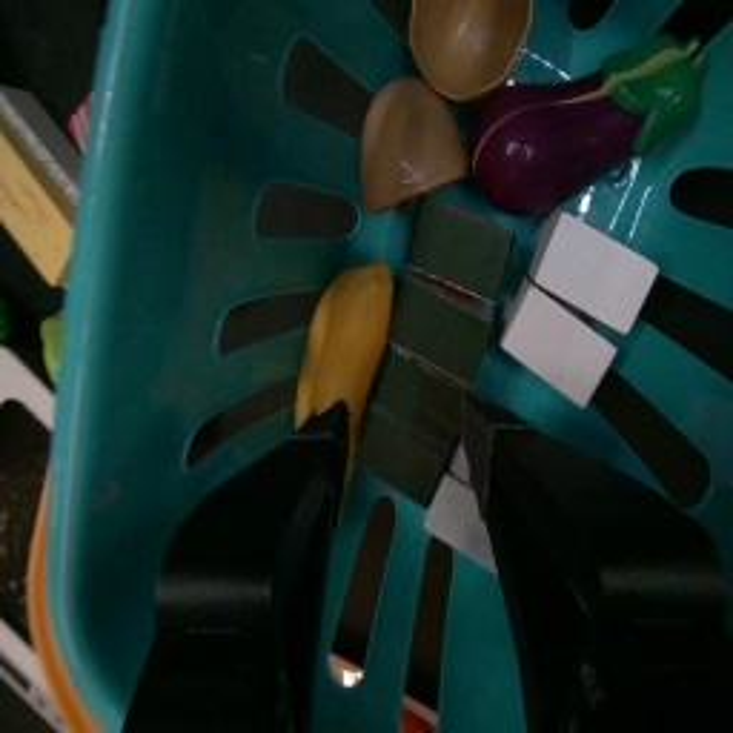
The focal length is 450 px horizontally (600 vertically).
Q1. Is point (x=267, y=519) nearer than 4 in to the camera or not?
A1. yes

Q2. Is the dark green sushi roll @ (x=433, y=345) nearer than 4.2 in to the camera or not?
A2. no

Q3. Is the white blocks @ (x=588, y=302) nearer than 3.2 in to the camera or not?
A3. no

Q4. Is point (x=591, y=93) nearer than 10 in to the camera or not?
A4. yes

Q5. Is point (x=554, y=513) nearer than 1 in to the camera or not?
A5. no

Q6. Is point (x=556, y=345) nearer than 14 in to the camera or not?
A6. yes

